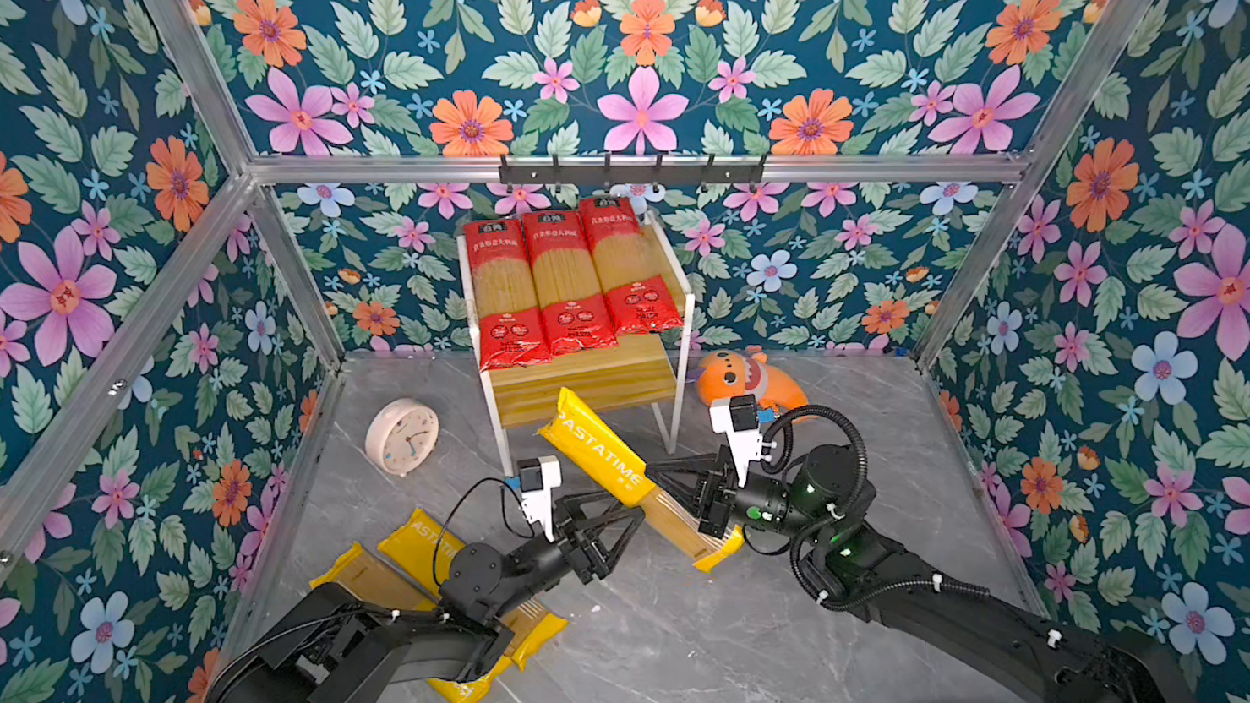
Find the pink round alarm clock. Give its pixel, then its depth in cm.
(404, 434), 101.5 cm
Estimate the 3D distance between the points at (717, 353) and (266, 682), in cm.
84.9
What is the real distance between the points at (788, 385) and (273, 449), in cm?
92.1
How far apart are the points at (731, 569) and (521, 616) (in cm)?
32.5
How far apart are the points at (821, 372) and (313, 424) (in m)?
0.99
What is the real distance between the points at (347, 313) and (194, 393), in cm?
37.7
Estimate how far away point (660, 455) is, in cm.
108.8
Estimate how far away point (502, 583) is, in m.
0.63
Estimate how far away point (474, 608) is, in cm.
63.8
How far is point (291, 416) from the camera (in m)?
1.14
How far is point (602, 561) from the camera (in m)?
0.69
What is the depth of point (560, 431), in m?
0.74
